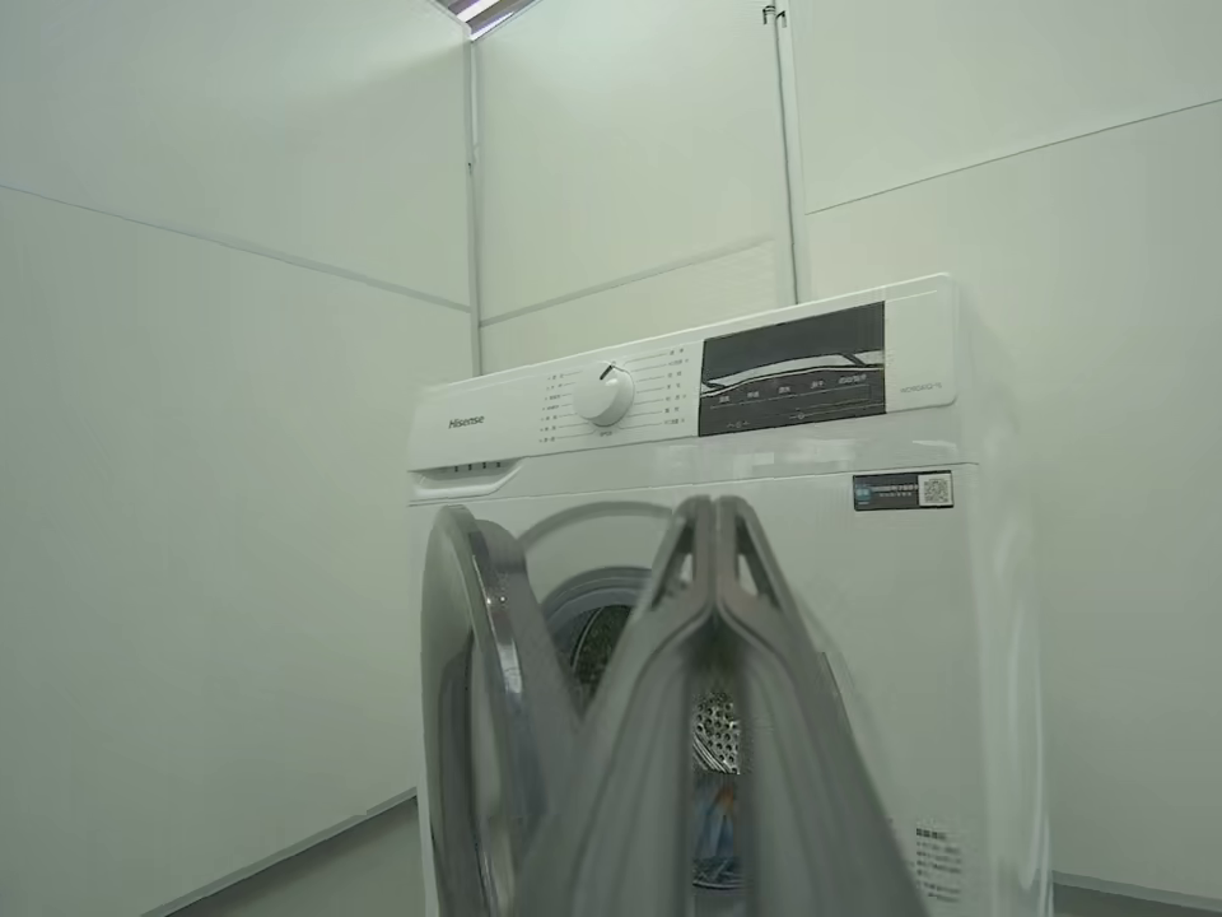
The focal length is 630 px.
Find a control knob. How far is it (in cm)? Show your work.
Pixel: (605, 391)
Edge pixels: (582, 417), (630, 375)
Size in pixels = √((630 - 582)² + (417 - 375)²) = 64 px
Actual size ≈ 5.6 cm
Depth = focal length · actual size / size in pixels = 630 · 5.6 / 64 = 55.1 cm
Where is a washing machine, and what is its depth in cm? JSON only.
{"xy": [871, 586], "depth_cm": 41.9}
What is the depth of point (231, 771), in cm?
120.0
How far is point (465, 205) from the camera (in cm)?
168.1
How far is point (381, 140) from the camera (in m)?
1.48
